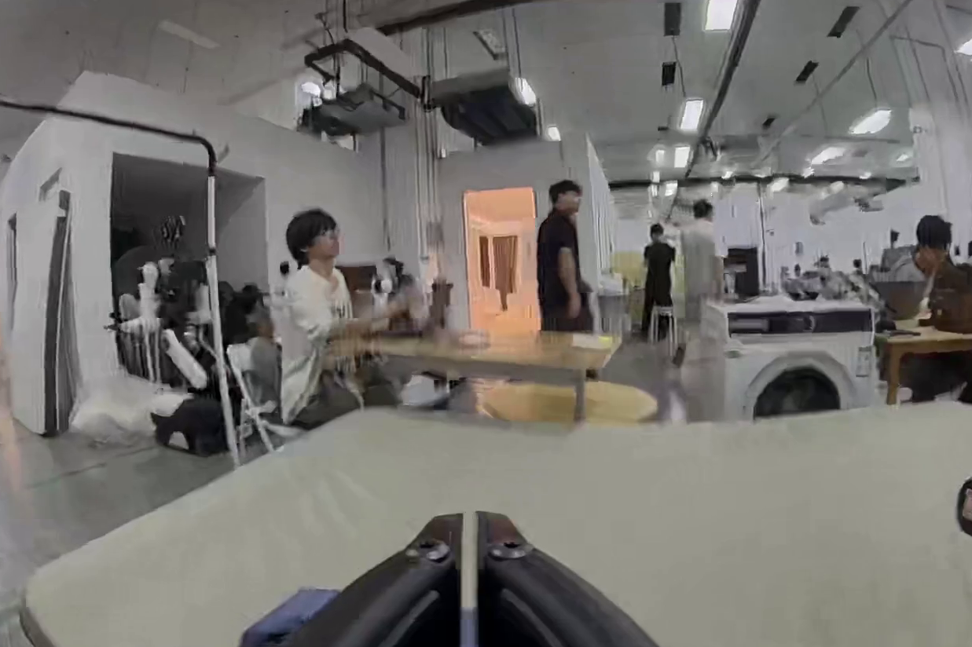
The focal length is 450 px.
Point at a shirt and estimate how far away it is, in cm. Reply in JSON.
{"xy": [320, 303], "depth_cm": 166.2}
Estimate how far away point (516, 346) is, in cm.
151.0
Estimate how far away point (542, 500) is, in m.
0.737
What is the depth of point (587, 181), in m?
6.119
